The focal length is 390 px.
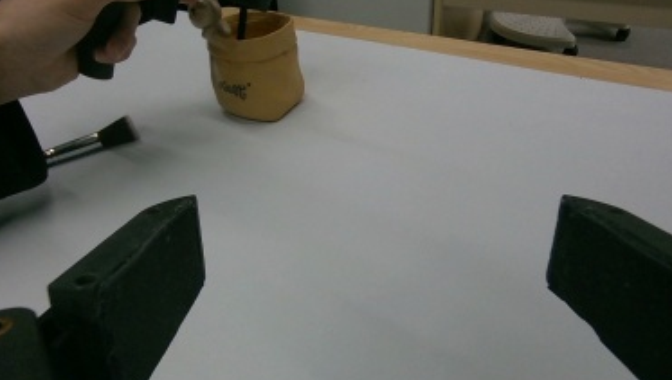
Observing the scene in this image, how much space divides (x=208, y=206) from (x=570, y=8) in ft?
4.598

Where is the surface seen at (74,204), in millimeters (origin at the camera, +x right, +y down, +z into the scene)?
(-196, 11, 294)

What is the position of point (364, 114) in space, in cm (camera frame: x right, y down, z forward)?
(2.6, -6.8, 35.2)

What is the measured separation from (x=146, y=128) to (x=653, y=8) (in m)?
1.409

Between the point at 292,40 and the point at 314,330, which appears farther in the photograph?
the point at 292,40

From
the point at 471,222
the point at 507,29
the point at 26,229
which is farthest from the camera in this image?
the point at 507,29

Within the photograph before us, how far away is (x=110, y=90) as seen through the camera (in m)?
0.438

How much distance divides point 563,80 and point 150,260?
0.404 meters

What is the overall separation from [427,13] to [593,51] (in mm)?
872

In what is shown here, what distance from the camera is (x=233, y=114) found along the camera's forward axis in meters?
0.372

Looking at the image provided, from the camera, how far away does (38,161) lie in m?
0.283

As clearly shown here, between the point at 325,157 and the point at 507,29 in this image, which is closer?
the point at 325,157

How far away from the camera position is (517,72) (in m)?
0.385

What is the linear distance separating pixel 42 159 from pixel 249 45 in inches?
6.87

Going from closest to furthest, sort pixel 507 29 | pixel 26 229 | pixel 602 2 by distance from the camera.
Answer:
pixel 26 229 < pixel 602 2 < pixel 507 29

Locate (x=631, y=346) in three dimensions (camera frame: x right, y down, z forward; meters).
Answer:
(0.057, 0.030, 0.075)

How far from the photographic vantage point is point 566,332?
18.7 cm

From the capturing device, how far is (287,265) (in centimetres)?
23.3

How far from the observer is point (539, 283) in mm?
208

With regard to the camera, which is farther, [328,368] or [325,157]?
[325,157]

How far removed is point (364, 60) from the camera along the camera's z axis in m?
0.438

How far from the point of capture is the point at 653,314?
69mm

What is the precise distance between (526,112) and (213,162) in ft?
0.874
